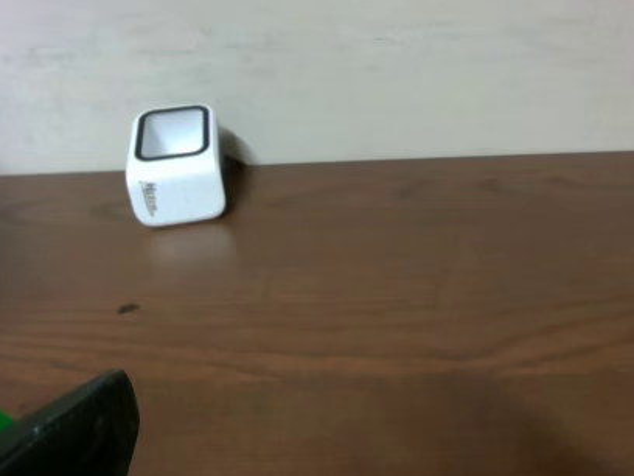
I need the actual distance from the surface at <330, 224> to the surface at <25, 316>, not the on-screen one. Report lengths in centimetres. Round it. Digits only. 26
Distance of the surface at <25, 316> from the lens? Report lengths in centimetres. Round it. Digits only. 42
Tell me the distance from the viewpoint to the surface at <299, 137>. Report lengths in centimetres. Round it. Digits only. 60
Can you tell how far the surface at <502, 237> is from the camera? Report lengths in centimetres. Round it. Digits only. 43
How do the surface at <330, 224> and the surface at <229, 461> compare, which is closer to the camera? surface at <229, 461>
Is the surface at <622, 164> nearer to the point the photo was taken from than the surface at <474, 455>? No.
Distance of the surface at <229, 461> relative to the surface at <299, 137>? Report lengths in centimetres. Round it. Digits only. 40
